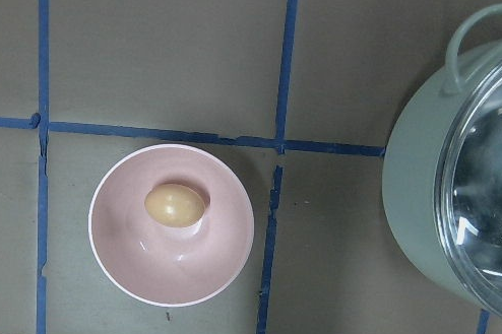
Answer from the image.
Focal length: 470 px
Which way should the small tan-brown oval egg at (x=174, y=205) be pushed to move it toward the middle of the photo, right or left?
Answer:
Right.
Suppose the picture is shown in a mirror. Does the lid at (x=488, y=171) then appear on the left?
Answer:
Yes.
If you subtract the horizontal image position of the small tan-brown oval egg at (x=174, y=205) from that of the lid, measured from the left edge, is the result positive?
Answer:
Yes.
